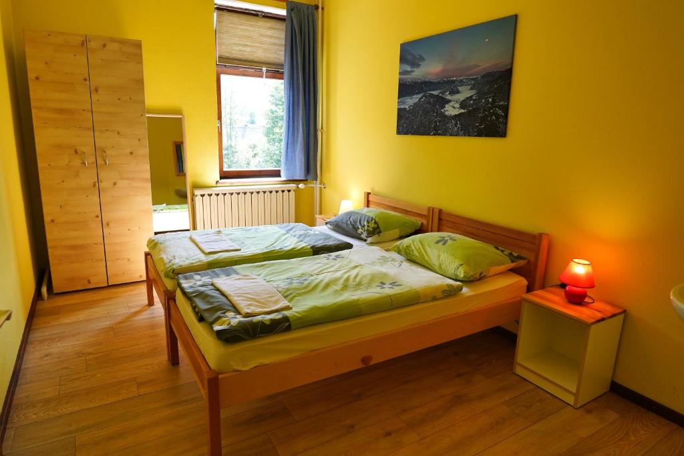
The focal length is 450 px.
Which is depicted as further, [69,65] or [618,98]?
[69,65]

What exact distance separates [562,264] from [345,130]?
2557 mm

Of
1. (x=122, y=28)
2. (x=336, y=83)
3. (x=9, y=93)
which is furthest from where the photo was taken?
(x=336, y=83)

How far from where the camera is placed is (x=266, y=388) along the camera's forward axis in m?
1.96

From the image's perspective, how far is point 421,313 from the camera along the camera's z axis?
7.88ft

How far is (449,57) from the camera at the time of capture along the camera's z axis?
3205 mm

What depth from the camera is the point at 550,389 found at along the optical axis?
8.18 ft

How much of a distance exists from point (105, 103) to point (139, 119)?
27cm

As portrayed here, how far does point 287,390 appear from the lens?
8.09ft

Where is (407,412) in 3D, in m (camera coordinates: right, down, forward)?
(0.34, 0.95, 2.30)

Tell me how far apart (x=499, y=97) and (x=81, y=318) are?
3264 mm

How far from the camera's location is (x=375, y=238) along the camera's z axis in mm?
3438

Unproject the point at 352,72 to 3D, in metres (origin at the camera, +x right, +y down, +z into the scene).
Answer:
(0.10, -1.51, 4.37)

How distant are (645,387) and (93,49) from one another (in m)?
4.25

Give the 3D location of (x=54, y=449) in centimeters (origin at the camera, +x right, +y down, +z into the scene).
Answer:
(-126, 97, 197)

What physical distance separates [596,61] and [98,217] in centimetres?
365

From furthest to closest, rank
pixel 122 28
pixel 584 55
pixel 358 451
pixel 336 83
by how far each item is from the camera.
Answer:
pixel 336 83, pixel 122 28, pixel 584 55, pixel 358 451

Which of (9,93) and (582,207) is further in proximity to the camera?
(9,93)

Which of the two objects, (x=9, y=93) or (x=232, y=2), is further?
(x=232, y=2)

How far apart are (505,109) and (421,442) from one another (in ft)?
6.71

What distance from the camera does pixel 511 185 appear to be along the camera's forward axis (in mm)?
2934

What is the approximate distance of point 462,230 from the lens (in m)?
3.28

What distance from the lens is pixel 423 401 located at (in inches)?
94.7
